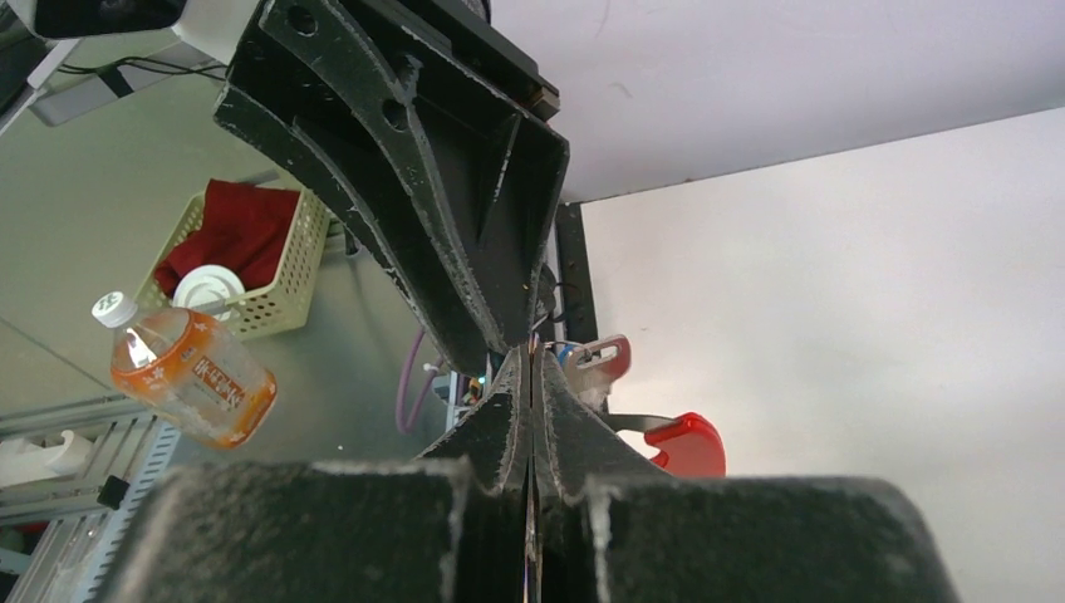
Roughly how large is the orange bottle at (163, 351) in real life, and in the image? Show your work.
Physical span ≈ 19.4 cm
Edges: (94, 305), (262, 418)
Span in pixels = √((262 − 94)² + (418 − 305)²) = 202 px
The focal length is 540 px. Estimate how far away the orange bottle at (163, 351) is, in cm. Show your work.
Distance from the camera = focal length × physical span ÷ span in pixels = 540 × 19.4 ÷ 202 = 51.9 cm
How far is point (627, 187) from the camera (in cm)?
79.9
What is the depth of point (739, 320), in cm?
56.2
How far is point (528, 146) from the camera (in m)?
0.19
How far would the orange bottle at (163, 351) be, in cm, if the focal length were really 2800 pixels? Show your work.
Distance from the camera = focal length × physical span ÷ span in pixels = 2800 × 19.4 ÷ 202 = 268.9 cm
